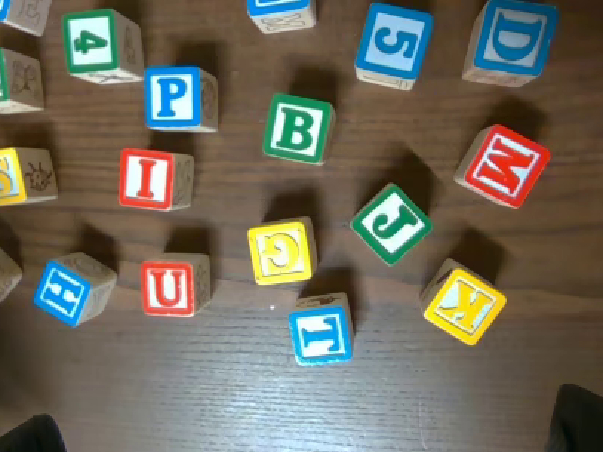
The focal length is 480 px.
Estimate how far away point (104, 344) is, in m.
0.312
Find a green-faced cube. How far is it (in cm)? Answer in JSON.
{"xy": [300, 128], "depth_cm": 23.7}
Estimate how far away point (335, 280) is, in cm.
27.9
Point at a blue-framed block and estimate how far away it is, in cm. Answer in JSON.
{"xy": [391, 34], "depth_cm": 22.2}
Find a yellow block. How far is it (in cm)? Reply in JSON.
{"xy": [467, 304], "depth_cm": 23.8}
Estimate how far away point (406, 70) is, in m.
0.224
